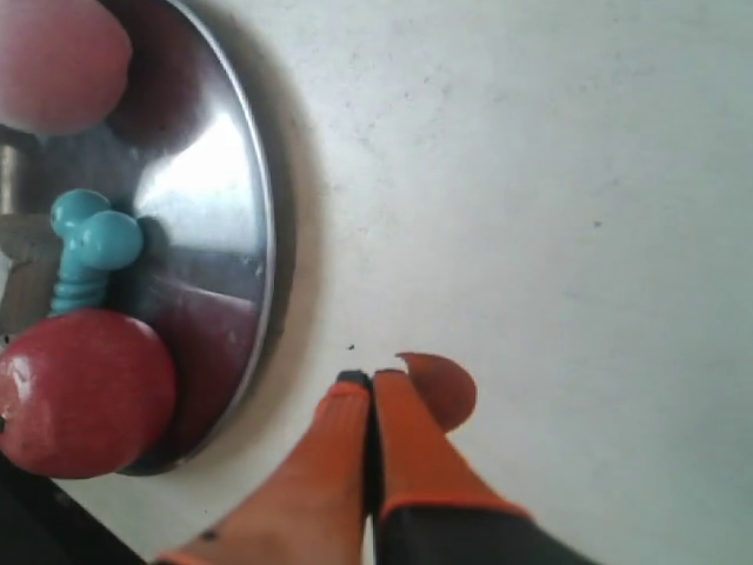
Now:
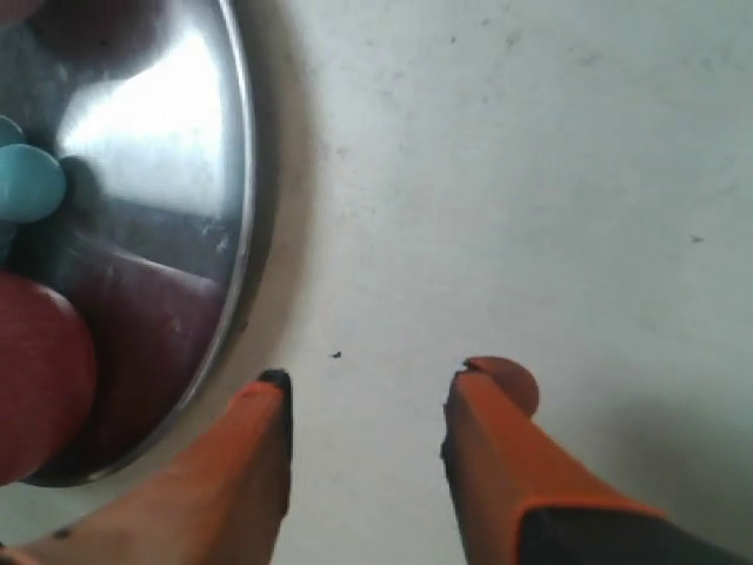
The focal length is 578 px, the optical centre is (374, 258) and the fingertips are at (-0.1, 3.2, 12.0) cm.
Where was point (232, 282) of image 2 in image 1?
[264, 298]
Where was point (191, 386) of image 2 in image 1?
[244, 382]
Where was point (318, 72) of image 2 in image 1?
[314, 130]
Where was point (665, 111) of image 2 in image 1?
[560, 128]
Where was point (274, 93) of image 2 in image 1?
[285, 150]
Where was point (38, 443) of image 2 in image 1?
[130, 436]
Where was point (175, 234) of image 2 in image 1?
[225, 267]
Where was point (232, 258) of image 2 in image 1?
[265, 279]
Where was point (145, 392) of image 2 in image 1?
[211, 392]
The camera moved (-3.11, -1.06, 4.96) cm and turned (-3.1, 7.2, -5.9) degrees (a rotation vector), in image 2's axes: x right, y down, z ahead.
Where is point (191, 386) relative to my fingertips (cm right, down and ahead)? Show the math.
Match in image 1: (244, 382)
Lens distortion: small
Without the rotation = (244, 382) rotated by (3.1, -7.2, 5.9) degrees = (156, 336)
Parallax in y = 336 − 386 = -50 px
Pixels from centre = 336 − 258 = 78 px
Depth = (focal length × move down − pixels from centre × move ahead) / parallax = (578 × (-1.06) − 78 × 4.96) / (-50) = (-612.68 − 386.88) / (-50) = -999.56 / (-50) = 20.0 cm
Right of the camera = (x − centre x) × depth / focal length = (191 − 374) × 20.0 / 578 = -6.3 cm
Down from the camera = (y − centre y) × depth / focal length = (386 − 258) × 20.0 / 578 = 4.4 cm
Offset = (right, down, depth) − fingertips = (-6.3, 4.4, 20.0) − (-0.1, 3.2, 12.0) = (-6.2, 1.2, 8.0) cm
Would closing now pinch that exact spot? no
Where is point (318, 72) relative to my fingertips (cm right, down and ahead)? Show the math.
Match in image 1: (314, 130)
Lens distortion: small
Without the rotation = (314, 130) rotated by (3.1, -7.2, 5.9) degrees = (254, 84)
Parallax in x = 254 − 318 = -64 px
Pixels from centre = 254 − 374 = -120 px
Depth = (focal length × move right − pixels from centre × move ahead) / parallax = (578 × (-3.11) − (-120) × 4.96) / (-64) = (-1797.58 − (-595.2)) / (-64) = -1202.38 / (-64) = 18.8 cm
Right of the camera = (x − centre x) × depth / focal length = (318 − 374) × 18.8 / 578 = -1.8 cm
Down from the camera = (y − centre y) × depth / focal length = (72 − 258) × 18.8 / 578 = -6.0 cm
Offset = (right, down, depth) − fingertips = (-1.8, -6.0, 18.8) − (-0.1, 3.2, 12.0) = (-1.7, -9.2, 6.8) cm
Would closing now pinch that exact spot? no
